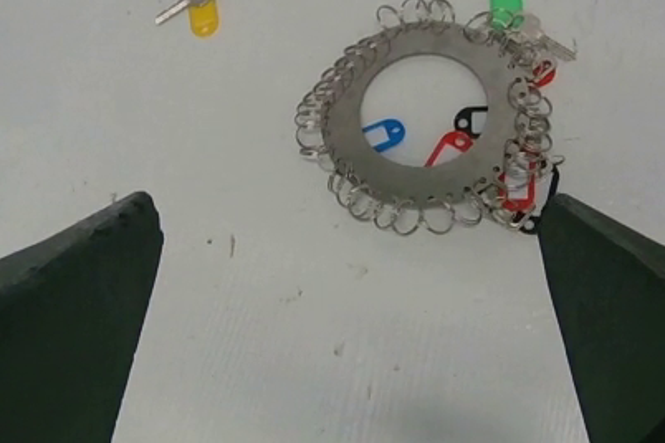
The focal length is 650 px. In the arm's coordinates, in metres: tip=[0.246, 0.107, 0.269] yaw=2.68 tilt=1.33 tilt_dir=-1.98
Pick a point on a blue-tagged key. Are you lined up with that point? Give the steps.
Blue-tagged key: at (384, 134)
Where the gripper would land if it went straight down: (435, 342)
Gap right in the image ≈ -0.029 m
Gap up in the image ≈ 0.134 m
Image right, in the arm's axes = (cos(yaw), sin(yaw)) = (cos(2.68), sin(2.68)) = (-0.895, 0.445)
Image up, in the arm's axes = (-sin(yaw), cos(yaw)) = (-0.445, -0.895)
Move = gap right · image right + gap up · image up = -0.029 · (-0.895, 0.445) + 0.134 · (-0.445, -0.895) = (-0.034, -0.133) m
Goal = tip + move = (0.246, 0.107) + (-0.034, -0.133) = (0.212, -0.026) m
Length of the move = √((-0.034)² + (-0.133)²) = 0.137 m
Lined up (within 0.02 m)? 0.137 ≥ 0.02, so no
